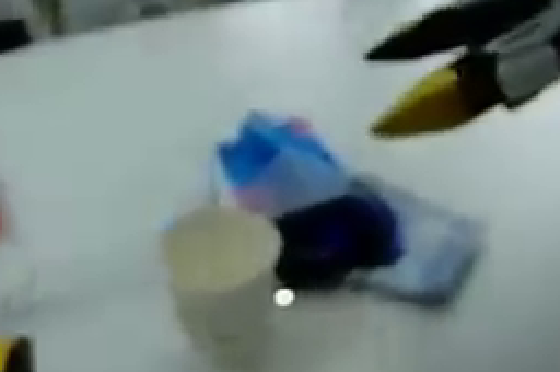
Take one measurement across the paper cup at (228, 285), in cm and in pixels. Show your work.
True span ≈ 5.6 cm
Endpoints: (168, 277), (272, 291)
Span in the image = √((272 - 168)² + (291 - 277)²) = 105 px
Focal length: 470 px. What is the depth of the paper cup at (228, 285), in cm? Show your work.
Distance = focal length · true span / span in the image = 470 · 5.6 / 105 = 25.1 cm
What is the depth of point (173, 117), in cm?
60.6
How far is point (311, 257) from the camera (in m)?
0.33
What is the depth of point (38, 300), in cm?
30.3
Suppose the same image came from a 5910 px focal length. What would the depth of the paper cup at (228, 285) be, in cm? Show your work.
Distance = focal length · true span / span in the image = 5910 · 5.6 / 105 = 315.2 cm
